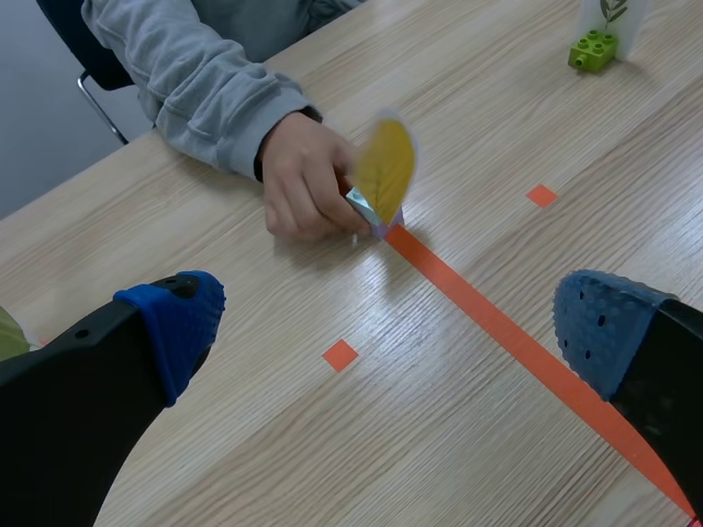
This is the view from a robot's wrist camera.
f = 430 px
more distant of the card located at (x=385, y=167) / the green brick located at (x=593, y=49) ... The green brick
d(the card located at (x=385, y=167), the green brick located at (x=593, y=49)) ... 26 centimeters
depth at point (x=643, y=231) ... 32 centimeters
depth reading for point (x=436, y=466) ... 27 centimeters
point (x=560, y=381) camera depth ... 28 centimeters
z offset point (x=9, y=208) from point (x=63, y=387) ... 78 centimeters
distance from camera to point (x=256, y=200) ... 42 centimeters
